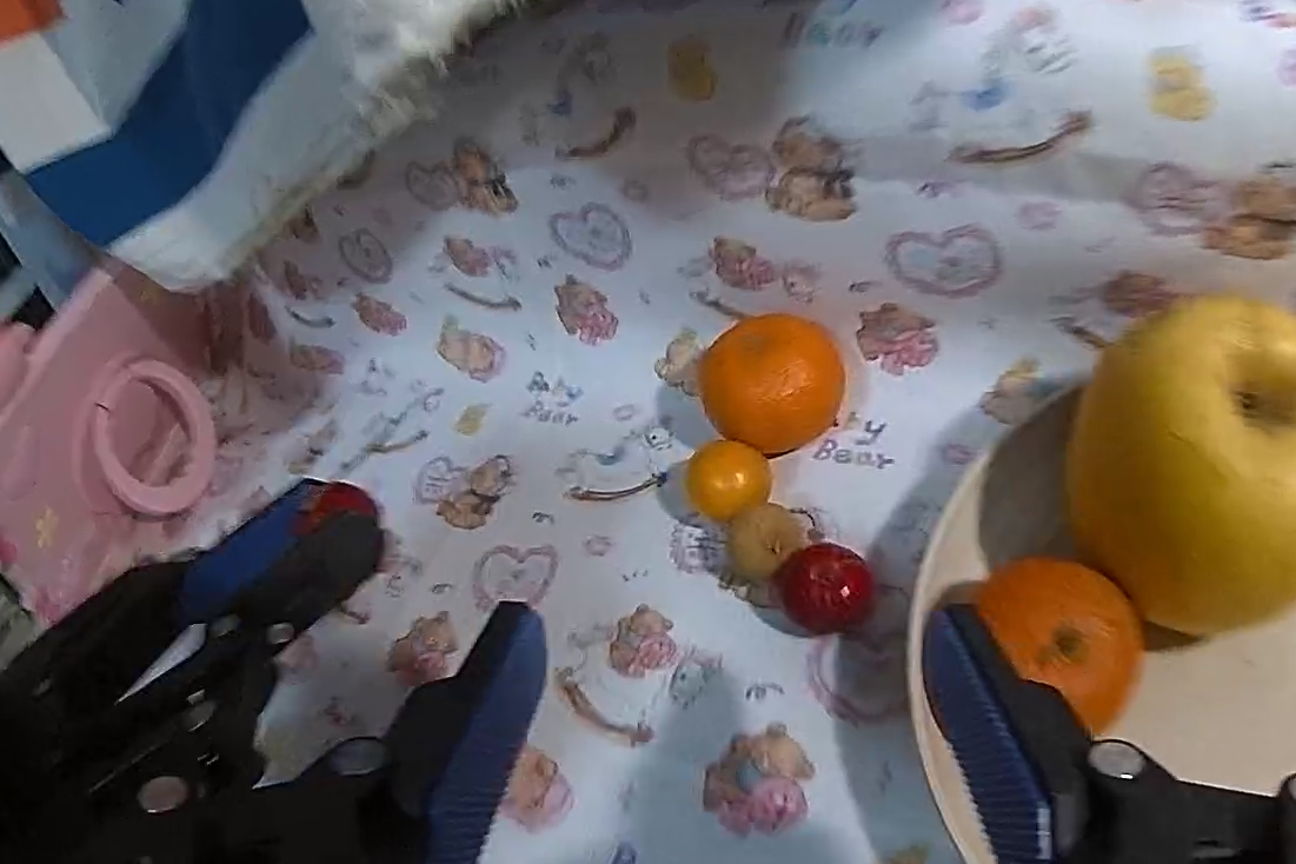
After rotating the picture a whole turn, is the small yellow fruit at pixel [724, 478] on the right or left of the large yellow apple at pixel [1221, 446]?
Left.
Which would need a bigger patch of clear table to be put down, the red fruit at pixel [823, 585] or the large yellow apple at pixel [1221, 446]?
The large yellow apple.
To drag the large yellow apple at pixel [1221, 446] away from the centre of the photo, which way should it be pulled, right or left?
Right.
Which is nearer to bumping into the bottom border of the picture: the red fruit at pixel [823, 585] or the large yellow apple at pixel [1221, 446]?
The red fruit.
Would a sticker reading 'bigger of the pair' be misplaced if it went on the red fruit at pixel [823, 585] rather than the large yellow apple at pixel [1221, 446]?
Yes.
